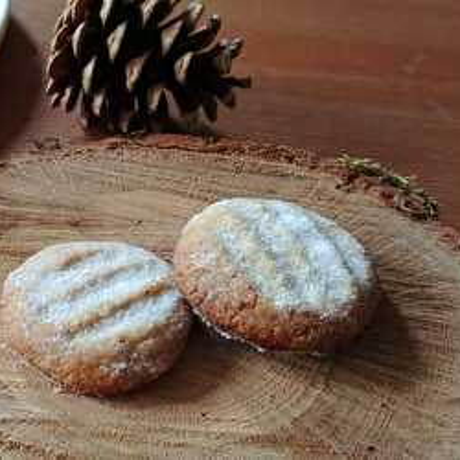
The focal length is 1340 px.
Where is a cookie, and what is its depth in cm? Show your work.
Pixel: (275, 275)
Edge pixels: (177, 243), (372, 308)
Size in pixels = sqrt((372 - 177)^2 + (308 - 243)^2) = 206 px
True size: about 5.3 cm
Depth = focal length * true size / size in pixels = 1340 * 5.3 / 206 = 34.5 cm
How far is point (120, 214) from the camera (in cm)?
38.1
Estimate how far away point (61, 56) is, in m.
0.431
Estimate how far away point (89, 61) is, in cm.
43.1
